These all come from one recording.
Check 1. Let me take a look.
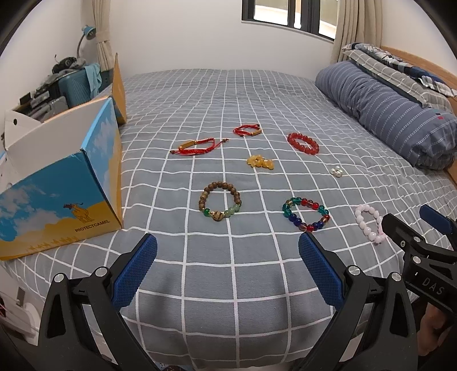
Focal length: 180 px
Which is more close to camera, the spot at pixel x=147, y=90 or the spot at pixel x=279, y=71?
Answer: The spot at pixel x=147, y=90
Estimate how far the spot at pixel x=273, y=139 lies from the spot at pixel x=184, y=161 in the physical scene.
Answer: ~0.201 m
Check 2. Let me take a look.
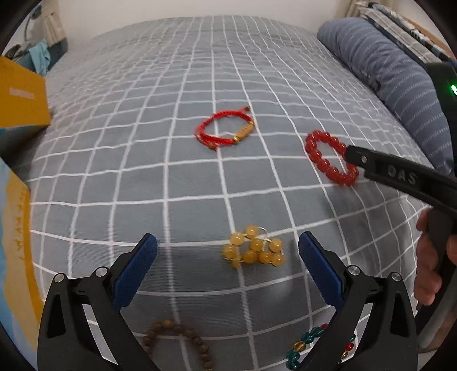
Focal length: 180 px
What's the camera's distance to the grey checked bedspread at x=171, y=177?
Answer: ~0.149 m
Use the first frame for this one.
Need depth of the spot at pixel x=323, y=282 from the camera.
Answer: ~0.070 m
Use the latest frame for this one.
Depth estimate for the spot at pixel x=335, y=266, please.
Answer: ~0.069 m
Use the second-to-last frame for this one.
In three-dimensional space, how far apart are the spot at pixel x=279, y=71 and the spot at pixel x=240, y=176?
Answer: ~1.165 m
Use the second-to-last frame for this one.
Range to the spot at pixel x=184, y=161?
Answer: ~0.289 m
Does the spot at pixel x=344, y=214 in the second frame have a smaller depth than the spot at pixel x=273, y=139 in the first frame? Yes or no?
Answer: Yes
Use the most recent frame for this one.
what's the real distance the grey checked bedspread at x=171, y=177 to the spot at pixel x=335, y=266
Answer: ~0.139 m
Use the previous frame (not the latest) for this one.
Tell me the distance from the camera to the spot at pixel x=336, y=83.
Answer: ~0.690 m
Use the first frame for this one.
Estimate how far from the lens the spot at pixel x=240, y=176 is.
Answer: ~0.267 m
